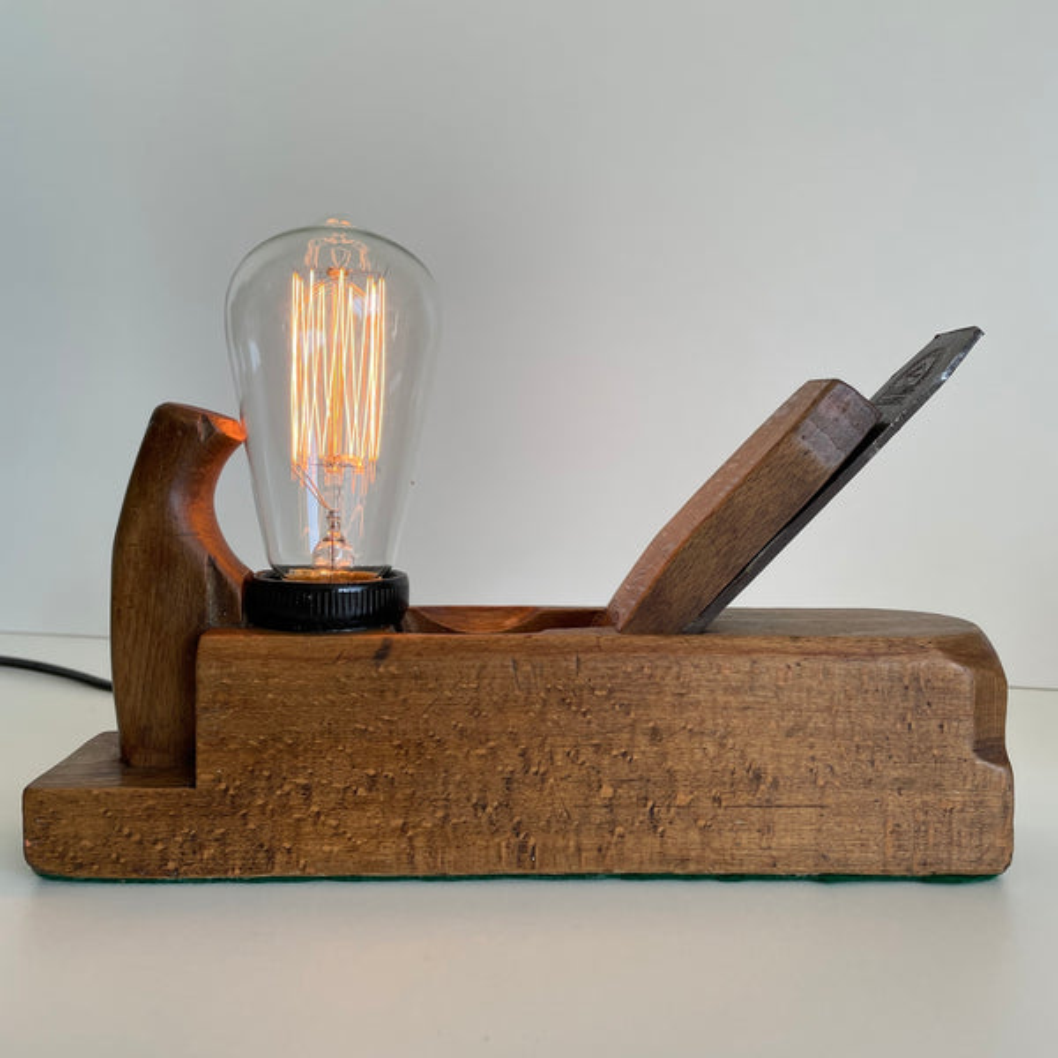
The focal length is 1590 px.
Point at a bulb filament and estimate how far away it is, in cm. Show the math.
Position in the image: (337, 395)
Edge pixels: (334, 568), (337, 268)
Apparent size = √((337 − 334)² + (568 − 268)²) = 300 px
Actual size ≈ 9.5 cm
Distance = focal length × actual size ÷ apparent size = 1590 × 9.5 ÷ 300 = 50.4 cm
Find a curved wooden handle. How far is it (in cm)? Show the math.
Position in the image: (168, 581)
Edge pixels: (150, 764), (189, 408)
Apparent size = √((189 − 150)² + (764 − 408)²) = 358 px
Actual size ≈ 10.4 cm
Distance = focal length × actual size ÷ apparent size = 1590 × 10.4 ÷ 358 = 46.2 cm
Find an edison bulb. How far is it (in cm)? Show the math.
Position in the image: (330, 413)
Edge pixels: (323, 628), (334, 219)
Apparent size = √((334 − 323)² + (628 − 219)²) = 409 px
Actual size ≈ 12.9 cm
Distance = focal length × actual size ÷ apparent size = 1590 × 12.9 ÷ 409 = 50.1 cm
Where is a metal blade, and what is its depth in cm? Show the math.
Position in the image: (889, 422)
Edge pixels: (695, 630), (970, 327)
Apparent size = √((970 − 695)² + (630 − 327)²) = 409 px
Actual size ≈ 11.5 cm
Distance = focal length × actual size ÷ apparent size = 1590 × 11.5 ÷ 409 = 44.7 cm
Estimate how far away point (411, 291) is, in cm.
51.0
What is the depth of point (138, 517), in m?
0.462
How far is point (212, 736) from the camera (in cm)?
43.5
